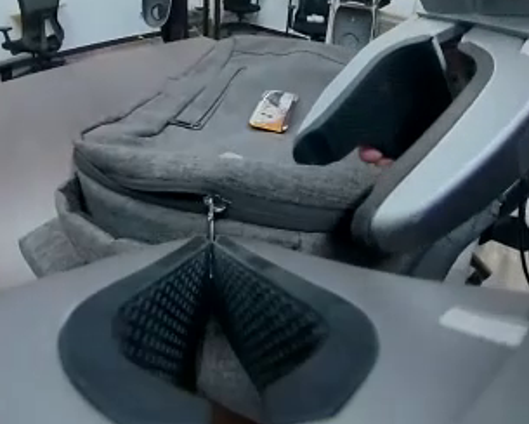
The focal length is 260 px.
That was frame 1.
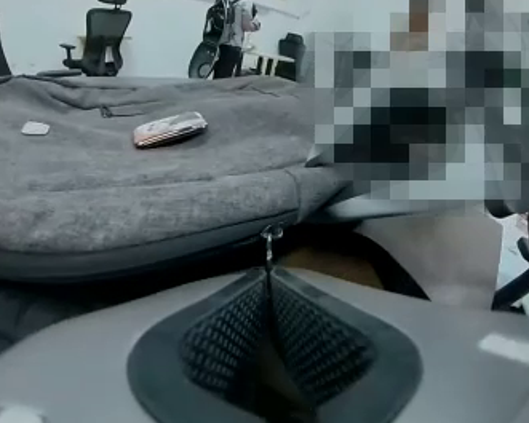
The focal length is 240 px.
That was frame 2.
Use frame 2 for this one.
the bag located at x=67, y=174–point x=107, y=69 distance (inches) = 100.2
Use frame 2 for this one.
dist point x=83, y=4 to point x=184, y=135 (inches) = 128.0
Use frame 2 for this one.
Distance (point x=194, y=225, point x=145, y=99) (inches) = 10.4
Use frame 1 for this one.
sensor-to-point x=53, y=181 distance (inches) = 9.1
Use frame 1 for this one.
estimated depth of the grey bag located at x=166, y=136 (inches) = 9.6
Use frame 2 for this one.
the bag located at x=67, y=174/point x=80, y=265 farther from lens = bag located at x=67, y=174
